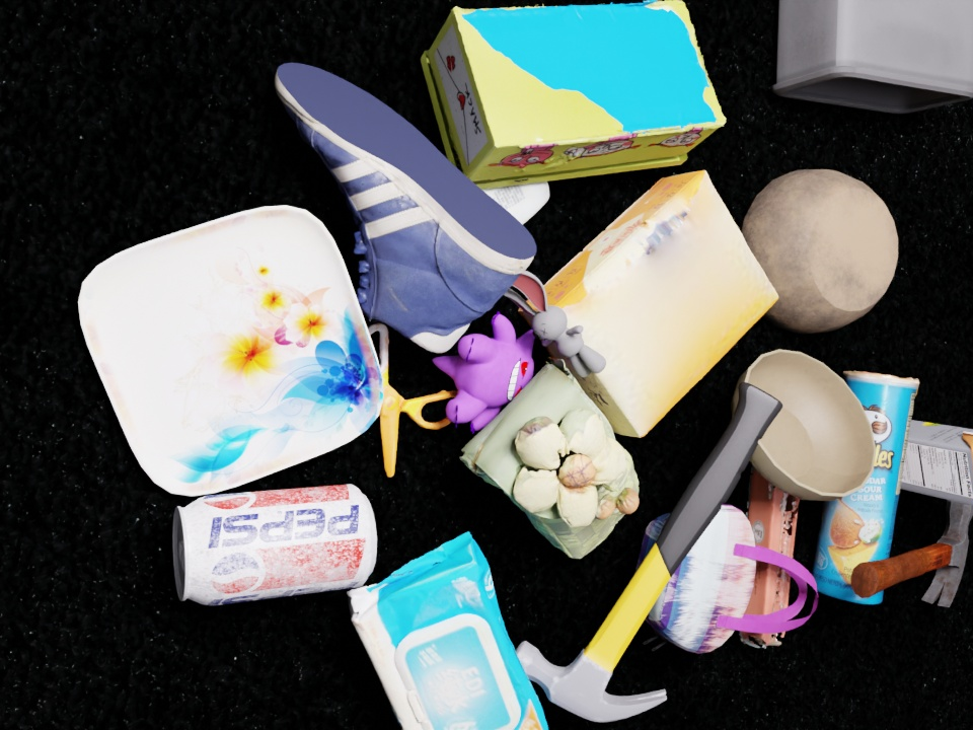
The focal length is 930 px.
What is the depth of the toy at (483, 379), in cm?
76.2
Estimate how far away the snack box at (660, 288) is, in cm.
81.4
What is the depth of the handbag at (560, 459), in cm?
76.0
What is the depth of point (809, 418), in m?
0.866
